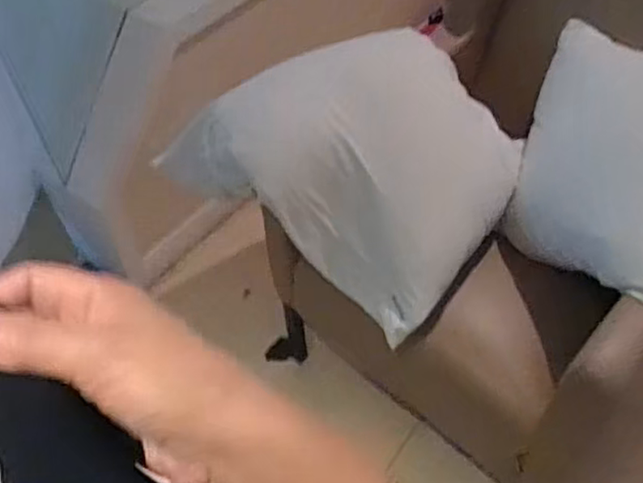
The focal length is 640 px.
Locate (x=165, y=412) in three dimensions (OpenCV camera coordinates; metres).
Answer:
(-0.054, 0.060, 0.223)

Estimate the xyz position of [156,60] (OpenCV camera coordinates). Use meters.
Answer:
(-0.389, -0.427, 1.504)

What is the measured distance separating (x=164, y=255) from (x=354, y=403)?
2.185 feet

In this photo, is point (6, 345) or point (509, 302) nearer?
point (6, 345)

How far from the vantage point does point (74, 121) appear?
1.468 metres

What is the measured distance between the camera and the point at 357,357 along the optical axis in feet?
4.763

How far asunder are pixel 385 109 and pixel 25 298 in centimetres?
80.0

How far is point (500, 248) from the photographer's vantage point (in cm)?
112.9

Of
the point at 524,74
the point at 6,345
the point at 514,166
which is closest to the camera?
the point at 6,345

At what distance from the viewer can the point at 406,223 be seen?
3.206ft

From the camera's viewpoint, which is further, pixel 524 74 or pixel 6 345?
pixel 524 74

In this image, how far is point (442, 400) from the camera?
1.278 metres

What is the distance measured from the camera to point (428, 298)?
3.268 feet

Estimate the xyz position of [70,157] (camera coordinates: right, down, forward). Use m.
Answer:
(-0.593, -0.198, 1.505)

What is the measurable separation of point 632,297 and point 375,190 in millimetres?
385

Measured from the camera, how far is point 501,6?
123.4cm

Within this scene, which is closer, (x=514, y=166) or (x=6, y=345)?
(x=6, y=345)

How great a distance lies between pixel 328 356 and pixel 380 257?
0.580 meters

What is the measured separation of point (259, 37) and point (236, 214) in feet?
1.692

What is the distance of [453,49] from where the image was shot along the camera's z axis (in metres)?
1.216

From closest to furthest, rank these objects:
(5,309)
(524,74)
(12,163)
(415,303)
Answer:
1. (5,309)
2. (415,303)
3. (524,74)
4. (12,163)

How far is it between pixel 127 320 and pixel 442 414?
3.775 ft

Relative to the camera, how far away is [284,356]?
161.8 cm
